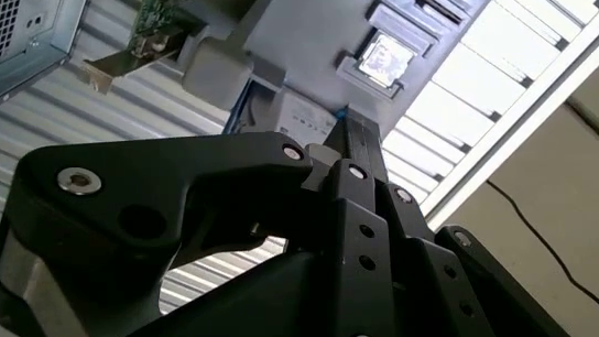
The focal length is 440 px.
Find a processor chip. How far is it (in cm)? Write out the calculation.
Position in the image: (385, 58)
Edge pixels: (366, 47), (404, 73)
Apparent size = √((404 - 366)² + (73 - 47)²) = 46 px
Actual size ≈ 3.6 cm
Distance = focal length · actual size / apparent size = 440 · 3.6 / 46 = 34.4 cm
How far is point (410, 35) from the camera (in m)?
0.34
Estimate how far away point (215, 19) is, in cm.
33.9
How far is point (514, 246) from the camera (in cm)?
159.4
